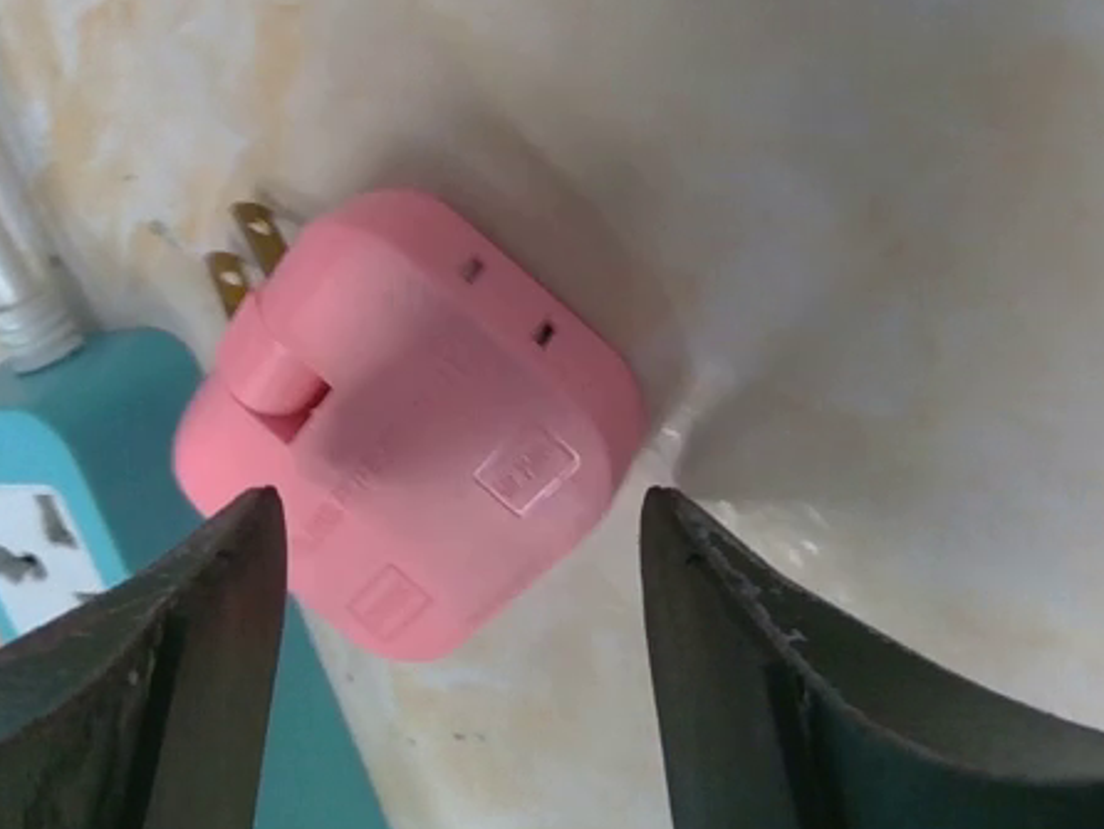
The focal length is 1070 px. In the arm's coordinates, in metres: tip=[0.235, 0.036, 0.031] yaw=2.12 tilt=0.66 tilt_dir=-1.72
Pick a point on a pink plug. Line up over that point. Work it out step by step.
Pink plug: pixel (417, 394)
Spot straight below the gripper: (465, 505)
Error right in the picture ≈ -0.007 m
Error up in the picture ≈ 0.016 m
Picture right, in the arm's axes = (cos(yaw), sin(yaw)) = (cos(2.12), sin(2.12)) = (-0.522, 0.853)
Picture up, in the arm's axes = (-sin(yaw), cos(yaw)) = (-0.853, -0.522)
Move = error right × picture right + error up × picture up = -0.007 × (-0.522, 0.853) + 0.016 × (-0.853, -0.522) = (-0.010, -0.014) m
Goal = tip + move = (0.235, 0.036) + (-0.010, -0.014) = (0.225, 0.022) m
Length of the move = √((-0.010)² + (-0.014)²) = 0.017 m
Lined up before the move (within 0.02 m)? 0.017 < 0.02, so yes
